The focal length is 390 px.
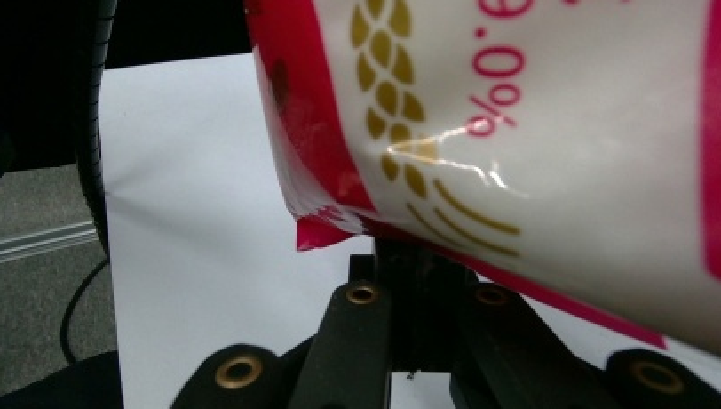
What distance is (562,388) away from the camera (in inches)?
1.98

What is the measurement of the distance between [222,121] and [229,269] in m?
0.146

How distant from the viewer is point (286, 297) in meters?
0.194

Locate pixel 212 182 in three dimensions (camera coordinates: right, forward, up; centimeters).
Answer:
(-9.7, 25.3, 1.4)

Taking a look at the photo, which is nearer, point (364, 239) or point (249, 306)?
point (249, 306)

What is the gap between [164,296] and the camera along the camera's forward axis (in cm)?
19.0

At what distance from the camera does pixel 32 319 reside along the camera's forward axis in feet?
2.795

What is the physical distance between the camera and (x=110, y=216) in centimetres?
22.6

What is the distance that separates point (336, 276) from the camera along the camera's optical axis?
0.204 meters

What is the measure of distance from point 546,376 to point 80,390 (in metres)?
0.284

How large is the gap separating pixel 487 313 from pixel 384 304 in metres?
0.018

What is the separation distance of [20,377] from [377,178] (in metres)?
1.030

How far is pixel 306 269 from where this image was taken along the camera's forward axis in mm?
207

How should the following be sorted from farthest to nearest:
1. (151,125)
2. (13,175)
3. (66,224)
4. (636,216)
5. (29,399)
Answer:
(13,175)
(66,224)
(151,125)
(29,399)
(636,216)

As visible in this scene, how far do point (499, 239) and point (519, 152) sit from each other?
0.061 feet

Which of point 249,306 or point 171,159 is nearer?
point 249,306

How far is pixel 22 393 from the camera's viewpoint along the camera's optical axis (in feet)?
0.788

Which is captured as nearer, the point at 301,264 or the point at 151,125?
the point at 301,264

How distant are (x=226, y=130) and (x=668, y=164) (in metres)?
0.291

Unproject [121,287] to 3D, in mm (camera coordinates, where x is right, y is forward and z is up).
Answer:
(-119, 192, -41)

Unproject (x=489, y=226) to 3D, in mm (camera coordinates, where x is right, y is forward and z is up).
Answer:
(20, 61, -4)

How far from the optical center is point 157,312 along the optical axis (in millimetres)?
184

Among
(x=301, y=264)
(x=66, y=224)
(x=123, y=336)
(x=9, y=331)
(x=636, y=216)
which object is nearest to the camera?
(x=636, y=216)
